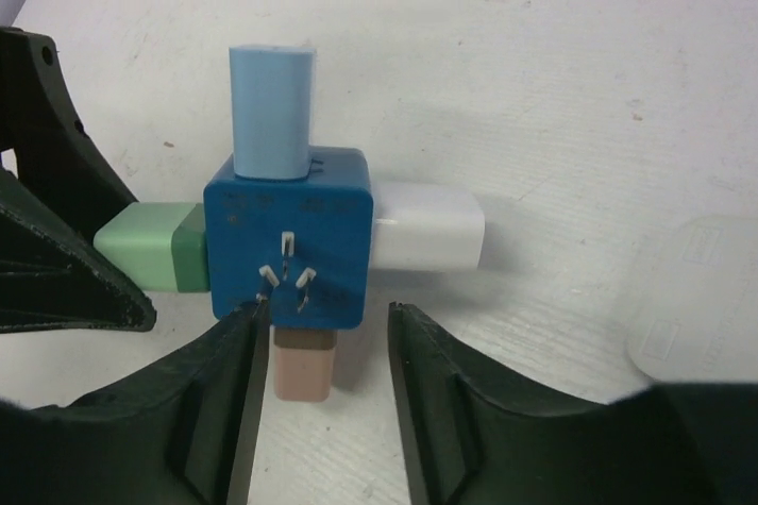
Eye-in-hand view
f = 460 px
Horizontally, the blue cube socket is offset from the gripper to the left.
Projected onto the approach axis, the distance from the fingertips to the blue cube socket comes to 0.03 m.
